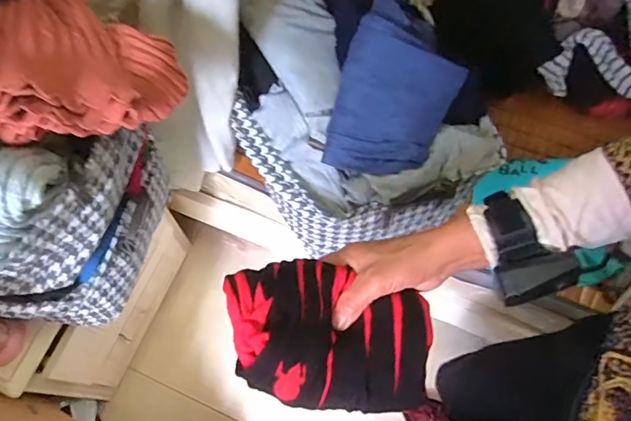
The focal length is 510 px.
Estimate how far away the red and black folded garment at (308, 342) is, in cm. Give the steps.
Opposite edges: (232, 336), (432, 336)
Real size ≈ 19.3 cm
Size in pixels = 432 - 232 = 200 px
Distance from the camera = focal length × real size / size in pixels = 510 × 19.3 / 200 = 49.2 cm
